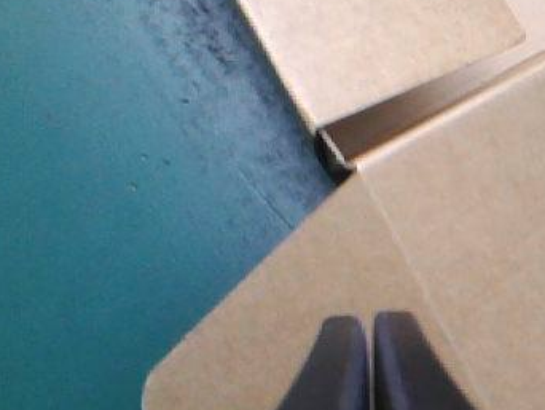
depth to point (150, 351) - 333 millimeters
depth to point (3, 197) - 342 millimeters
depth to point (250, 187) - 337 millimeters
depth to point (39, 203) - 340 millimeters
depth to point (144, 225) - 336 millimeters
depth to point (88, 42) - 340 millimeters
